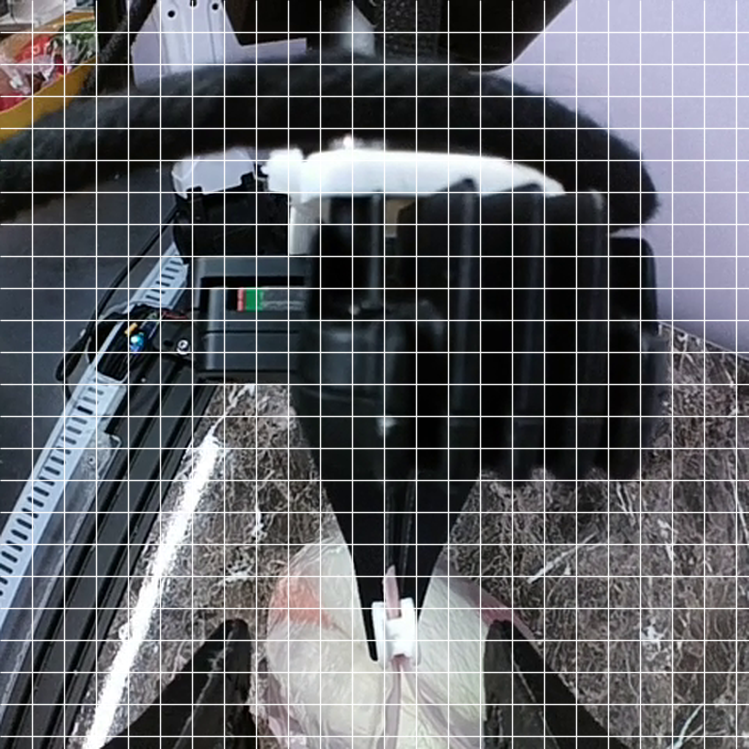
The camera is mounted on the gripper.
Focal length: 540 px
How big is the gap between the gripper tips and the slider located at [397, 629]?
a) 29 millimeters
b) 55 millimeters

a) 29 millimeters

